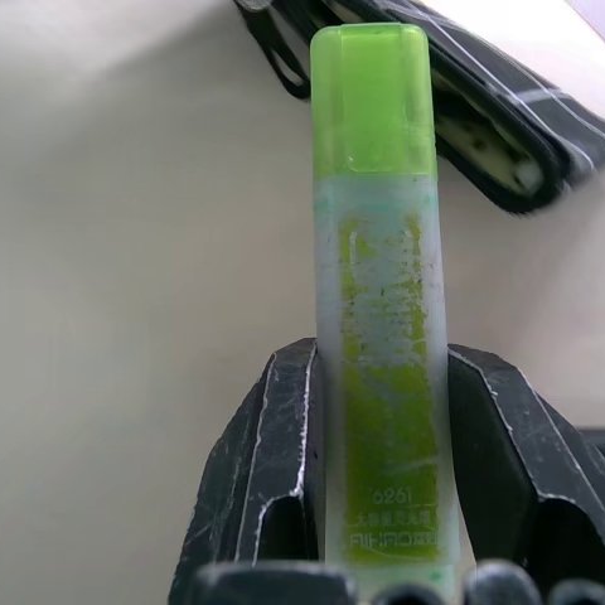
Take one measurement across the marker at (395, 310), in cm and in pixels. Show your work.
Actual size ~ 2.2 cm
Edge pixels: (318, 314), (444, 309)
Size in the image = sqrt((444 - 318)**2 + (314 - 309)**2) = 126 px
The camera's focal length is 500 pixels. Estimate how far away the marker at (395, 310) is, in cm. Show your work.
Distance = focal length * actual size / size in the image = 500 * 2.2 / 126 = 8.7 cm
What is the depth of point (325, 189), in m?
0.091
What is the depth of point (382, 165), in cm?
9.0
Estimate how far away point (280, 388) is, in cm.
7.4
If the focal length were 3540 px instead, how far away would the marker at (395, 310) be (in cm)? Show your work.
Distance = focal length * actual size / size in the image = 3540 * 2.2 / 126 = 61.8 cm
